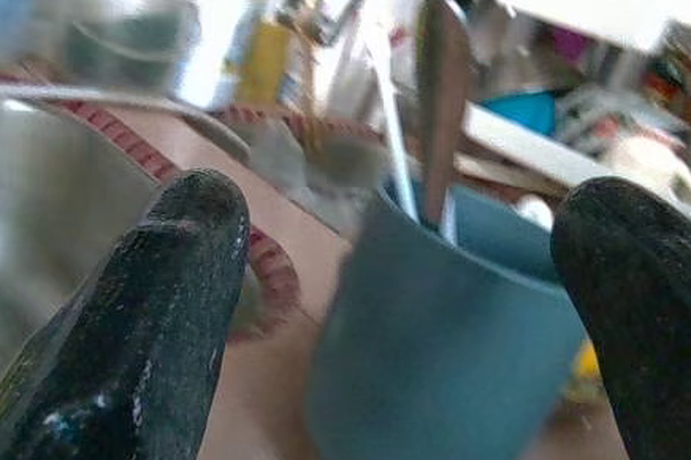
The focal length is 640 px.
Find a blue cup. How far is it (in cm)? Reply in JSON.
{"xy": [444, 352], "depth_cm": 18.8}
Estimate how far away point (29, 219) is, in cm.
49.4
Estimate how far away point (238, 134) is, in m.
0.630
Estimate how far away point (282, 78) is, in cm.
76.9
